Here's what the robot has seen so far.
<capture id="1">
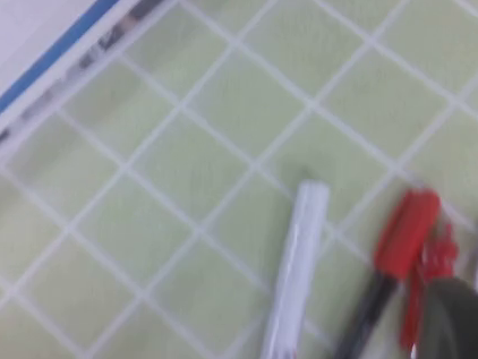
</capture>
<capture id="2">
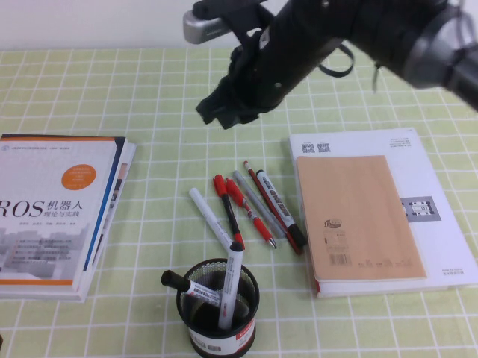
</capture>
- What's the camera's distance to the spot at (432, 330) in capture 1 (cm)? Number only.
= 9.3
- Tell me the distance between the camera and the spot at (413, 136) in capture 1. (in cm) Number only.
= 30.8
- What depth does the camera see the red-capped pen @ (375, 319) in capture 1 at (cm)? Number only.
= 29.1
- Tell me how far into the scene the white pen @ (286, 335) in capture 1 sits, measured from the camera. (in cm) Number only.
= 29.8
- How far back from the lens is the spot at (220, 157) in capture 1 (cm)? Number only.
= 31.5
